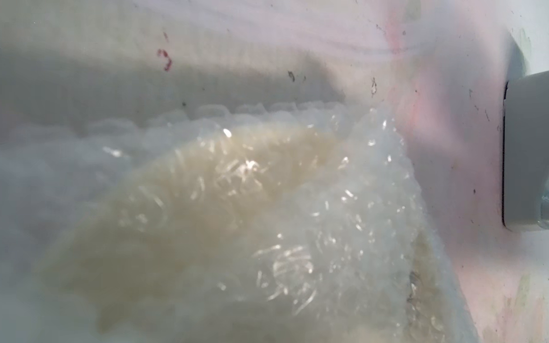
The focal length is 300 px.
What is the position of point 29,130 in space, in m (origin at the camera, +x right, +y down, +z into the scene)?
(-0.050, -0.007, 0.075)

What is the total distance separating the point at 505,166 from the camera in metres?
0.213

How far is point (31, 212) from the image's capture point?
74 mm

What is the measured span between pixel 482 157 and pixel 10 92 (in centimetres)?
23.1

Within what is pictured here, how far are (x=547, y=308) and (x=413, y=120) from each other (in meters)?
0.299

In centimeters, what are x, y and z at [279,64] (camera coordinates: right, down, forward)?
(0.3, -3.3, 10.8)

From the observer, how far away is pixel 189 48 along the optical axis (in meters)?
0.093

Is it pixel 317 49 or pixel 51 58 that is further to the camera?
pixel 317 49

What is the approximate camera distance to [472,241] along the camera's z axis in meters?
0.180

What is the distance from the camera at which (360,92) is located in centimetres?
12.9

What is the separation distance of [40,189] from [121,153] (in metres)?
0.017

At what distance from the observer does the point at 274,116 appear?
10.3 cm

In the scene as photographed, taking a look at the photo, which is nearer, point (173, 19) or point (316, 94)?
point (173, 19)

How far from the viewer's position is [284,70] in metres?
0.109

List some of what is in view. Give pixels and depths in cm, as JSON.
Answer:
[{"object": "tape dispenser", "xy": [538, 151], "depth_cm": 19.7}]

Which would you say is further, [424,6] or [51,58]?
[424,6]

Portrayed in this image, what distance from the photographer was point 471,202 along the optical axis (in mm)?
182

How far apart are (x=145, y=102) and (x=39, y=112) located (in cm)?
2.0
